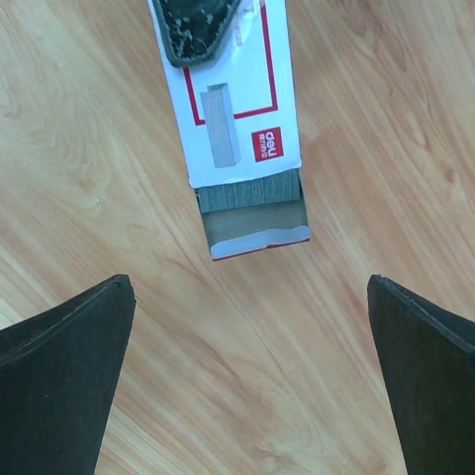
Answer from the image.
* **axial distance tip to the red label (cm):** 3
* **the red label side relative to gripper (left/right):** right
